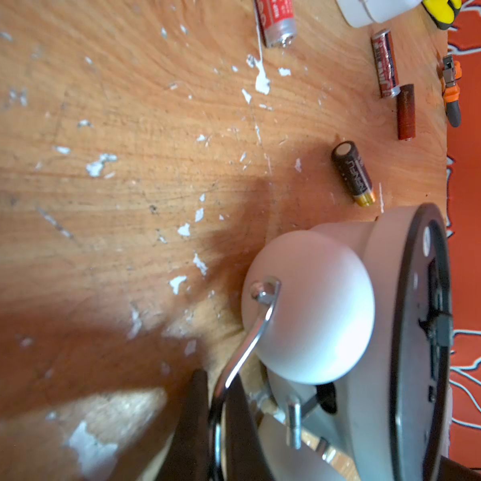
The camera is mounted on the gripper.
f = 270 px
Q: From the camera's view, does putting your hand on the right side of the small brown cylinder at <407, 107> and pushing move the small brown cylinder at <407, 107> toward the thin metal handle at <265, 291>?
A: yes
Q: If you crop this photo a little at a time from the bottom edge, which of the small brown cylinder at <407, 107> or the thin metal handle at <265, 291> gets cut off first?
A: the thin metal handle
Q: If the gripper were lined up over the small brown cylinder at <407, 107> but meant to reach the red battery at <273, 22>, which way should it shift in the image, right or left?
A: left
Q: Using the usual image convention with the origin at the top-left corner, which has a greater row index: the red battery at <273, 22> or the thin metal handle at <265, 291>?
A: the thin metal handle
